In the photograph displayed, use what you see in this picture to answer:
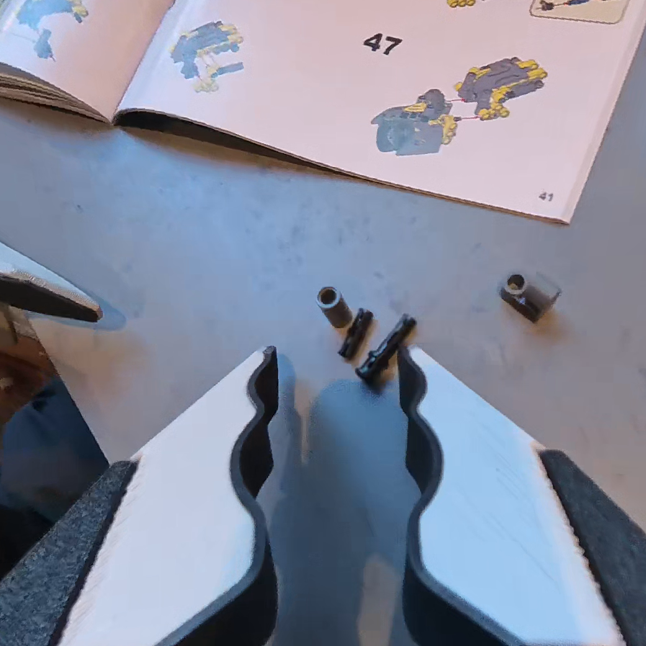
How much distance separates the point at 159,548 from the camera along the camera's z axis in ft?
0.234

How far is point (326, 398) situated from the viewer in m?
0.156

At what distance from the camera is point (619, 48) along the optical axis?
173 mm

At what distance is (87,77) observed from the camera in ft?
0.731

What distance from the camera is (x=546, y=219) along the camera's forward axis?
0.158m

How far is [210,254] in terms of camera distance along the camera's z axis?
0.621 ft
